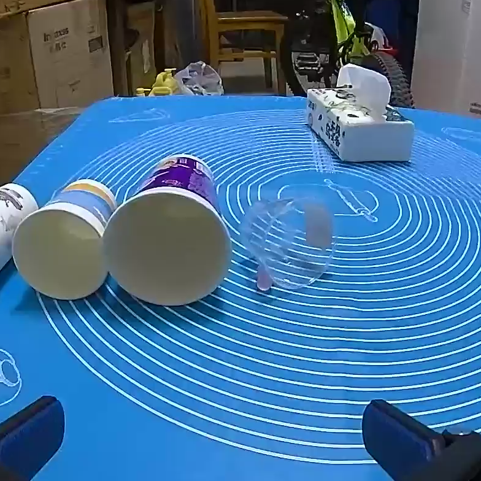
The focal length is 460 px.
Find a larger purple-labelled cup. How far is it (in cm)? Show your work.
Pixel: (169, 242)
Opposite edges: (104, 251), (221, 218)
Size in the image = √((221 − 104)² + (251 − 218)²) = 122 px
Physical size ≈ 7.8 cm
Depth = focal length × physical size / size in the image = 460 × 7.8 / 122 = 29.4 cm
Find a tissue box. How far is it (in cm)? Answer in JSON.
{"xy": [359, 128], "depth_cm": 45.8}
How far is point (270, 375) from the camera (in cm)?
26.1
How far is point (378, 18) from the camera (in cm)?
202.6
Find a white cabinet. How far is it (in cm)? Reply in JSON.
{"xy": [469, 27], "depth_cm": 116.3}
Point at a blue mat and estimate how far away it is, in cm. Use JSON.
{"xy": [277, 383], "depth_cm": 25.7}
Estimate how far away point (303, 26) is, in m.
1.54
